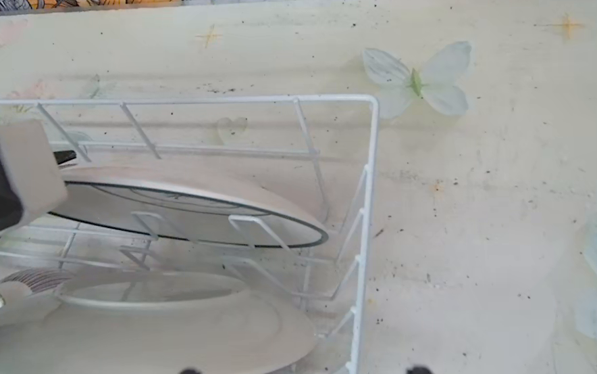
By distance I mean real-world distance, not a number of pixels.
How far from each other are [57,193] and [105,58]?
17.83 inches

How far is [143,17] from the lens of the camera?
0.57 m

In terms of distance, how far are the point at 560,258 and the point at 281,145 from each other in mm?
243

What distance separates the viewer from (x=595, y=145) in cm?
35.4

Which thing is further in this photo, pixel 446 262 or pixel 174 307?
pixel 446 262

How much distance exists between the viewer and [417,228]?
1.192ft

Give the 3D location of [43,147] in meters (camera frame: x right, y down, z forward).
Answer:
(-0.091, -0.014, 0.162)

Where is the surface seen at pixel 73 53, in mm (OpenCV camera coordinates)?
(-292, -164, 577)

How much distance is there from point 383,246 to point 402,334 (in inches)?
2.44

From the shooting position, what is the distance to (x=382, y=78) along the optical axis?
43.5 cm

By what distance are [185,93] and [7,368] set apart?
343 mm

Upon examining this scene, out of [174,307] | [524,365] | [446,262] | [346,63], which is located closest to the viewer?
[174,307]

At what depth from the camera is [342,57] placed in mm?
459

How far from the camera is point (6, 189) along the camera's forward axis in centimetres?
14.2

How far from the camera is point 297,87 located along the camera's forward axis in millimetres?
457

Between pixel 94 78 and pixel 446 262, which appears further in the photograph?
pixel 94 78

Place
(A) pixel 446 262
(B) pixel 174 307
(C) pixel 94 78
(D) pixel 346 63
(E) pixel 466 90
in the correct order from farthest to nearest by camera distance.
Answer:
(C) pixel 94 78 > (D) pixel 346 63 > (E) pixel 466 90 > (A) pixel 446 262 > (B) pixel 174 307

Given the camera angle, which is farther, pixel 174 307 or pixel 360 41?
pixel 360 41

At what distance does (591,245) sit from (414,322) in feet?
0.44

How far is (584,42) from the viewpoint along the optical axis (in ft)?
1.29

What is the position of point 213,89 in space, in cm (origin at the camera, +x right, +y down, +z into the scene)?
(-9.3, -10.0, 48.6)

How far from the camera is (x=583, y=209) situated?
0.34m

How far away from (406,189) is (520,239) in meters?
0.09
